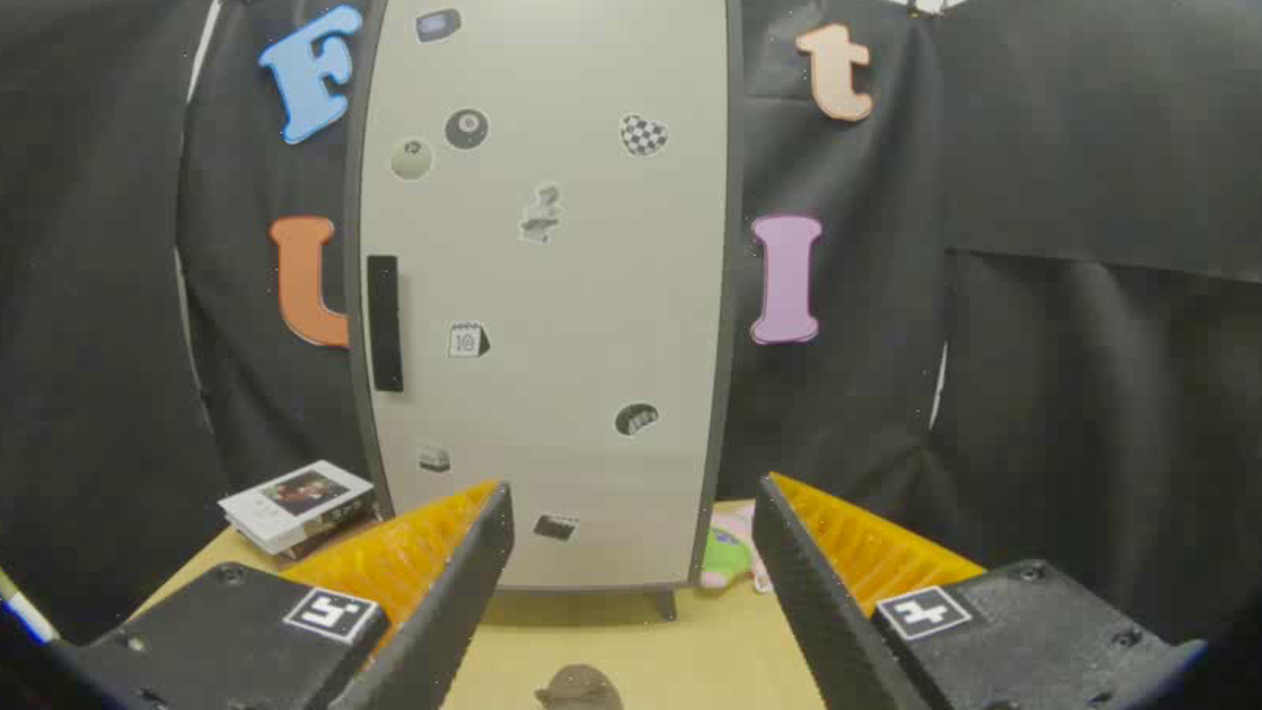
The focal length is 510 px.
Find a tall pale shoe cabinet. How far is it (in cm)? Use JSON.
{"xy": [549, 266], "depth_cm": 46.9}
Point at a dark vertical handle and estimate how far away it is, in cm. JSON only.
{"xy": [382, 321], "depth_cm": 44.5}
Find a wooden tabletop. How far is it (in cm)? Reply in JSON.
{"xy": [701, 674], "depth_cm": 48.2}
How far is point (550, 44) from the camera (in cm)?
43.1
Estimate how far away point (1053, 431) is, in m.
0.719
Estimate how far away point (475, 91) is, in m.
0.434
